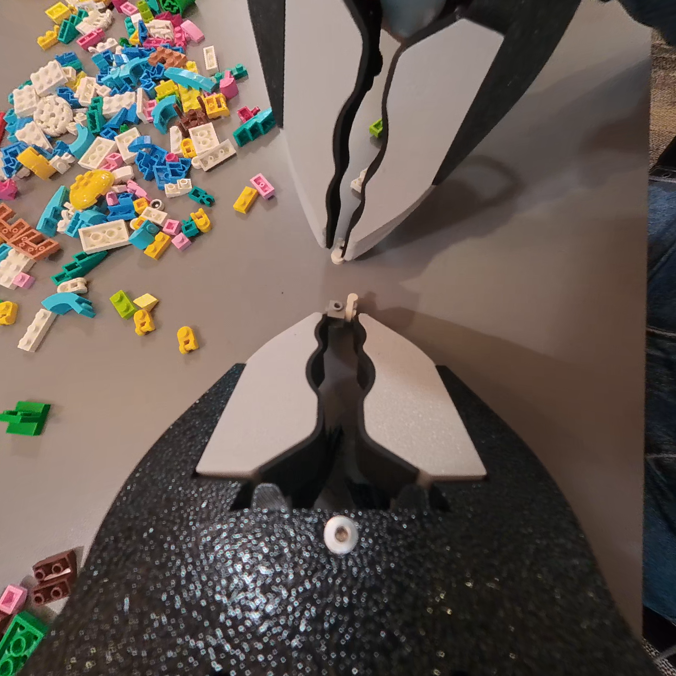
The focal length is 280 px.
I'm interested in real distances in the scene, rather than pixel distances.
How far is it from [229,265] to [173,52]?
181 millimetres

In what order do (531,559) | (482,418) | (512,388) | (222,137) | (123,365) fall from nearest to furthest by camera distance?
(531,559) → (482,418) → (512,388) → (123,365) → (222,137)

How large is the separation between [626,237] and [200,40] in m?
0.319

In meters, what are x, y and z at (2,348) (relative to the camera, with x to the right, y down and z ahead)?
(-0.190, 0.006, 0.161)

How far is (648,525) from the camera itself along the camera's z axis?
209mm

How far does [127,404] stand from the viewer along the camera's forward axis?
0.478 feet

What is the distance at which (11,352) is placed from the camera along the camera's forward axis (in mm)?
160

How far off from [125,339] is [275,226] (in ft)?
0.344

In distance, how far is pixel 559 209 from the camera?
15.4 cm

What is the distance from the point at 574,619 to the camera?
0.041m

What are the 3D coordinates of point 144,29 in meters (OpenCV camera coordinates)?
(-0.148, -0.236, 0.216)

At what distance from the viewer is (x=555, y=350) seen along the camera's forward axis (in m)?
0.134

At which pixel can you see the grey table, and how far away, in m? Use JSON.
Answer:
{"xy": [475, 292], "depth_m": 0.146}

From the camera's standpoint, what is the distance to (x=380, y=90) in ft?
0.623

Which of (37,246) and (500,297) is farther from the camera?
(37,246)

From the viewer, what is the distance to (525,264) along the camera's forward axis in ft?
0.483

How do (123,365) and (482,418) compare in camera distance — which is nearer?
(482,418)

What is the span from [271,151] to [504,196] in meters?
0.145
